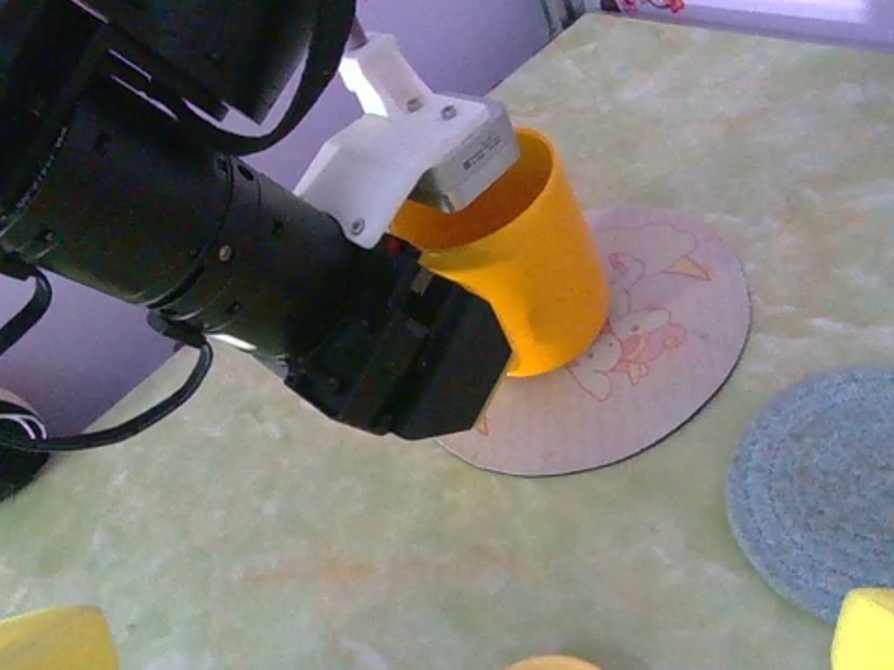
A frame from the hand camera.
Query: To get the blue coaster at column 893, row 488 out of the picture by the longest sideways route, do I slide it right or left?
Result: left
Query: Turned upside down by a half turn, would the image show the printed coaster at column 641, row 367 in its left half?
Result: yes
